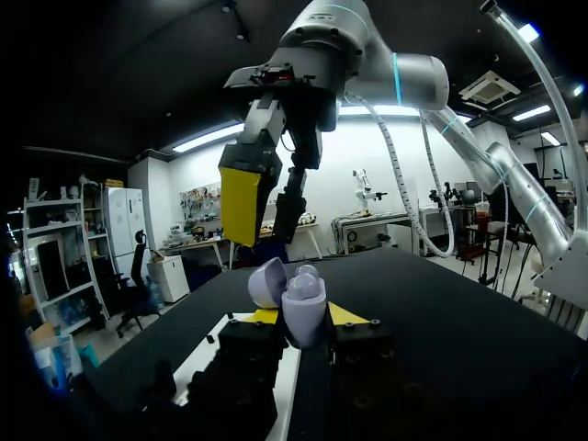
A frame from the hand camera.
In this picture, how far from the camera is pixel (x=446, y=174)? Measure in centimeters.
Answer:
It's about 289.4 cm away.
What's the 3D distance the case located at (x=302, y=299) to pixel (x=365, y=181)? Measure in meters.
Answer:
I'd say 2.729 m.
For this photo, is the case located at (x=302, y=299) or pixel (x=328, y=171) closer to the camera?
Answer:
Looks like the case located at (x=302, y=299).
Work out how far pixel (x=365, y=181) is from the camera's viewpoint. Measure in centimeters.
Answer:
I'd estimate 259.1 cm.
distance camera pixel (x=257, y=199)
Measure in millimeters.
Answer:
Close to 87 mm.
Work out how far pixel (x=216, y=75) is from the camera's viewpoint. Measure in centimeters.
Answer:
That's 203.8 cm.
